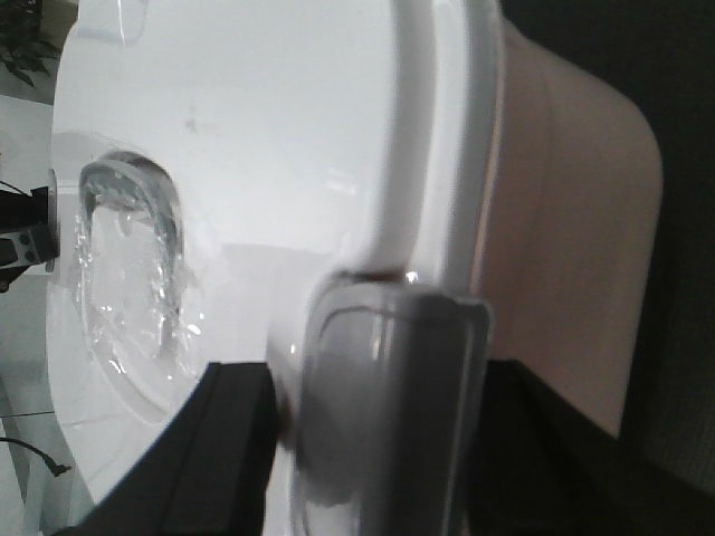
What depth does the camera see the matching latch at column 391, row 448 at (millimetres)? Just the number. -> 84
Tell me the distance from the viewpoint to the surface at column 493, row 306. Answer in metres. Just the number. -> 0.105
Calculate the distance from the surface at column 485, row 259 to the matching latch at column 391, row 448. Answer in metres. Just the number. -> 0.034
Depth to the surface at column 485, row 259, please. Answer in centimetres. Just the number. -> 9.4
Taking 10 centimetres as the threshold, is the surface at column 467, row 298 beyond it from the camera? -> No.
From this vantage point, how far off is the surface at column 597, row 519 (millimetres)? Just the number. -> 72
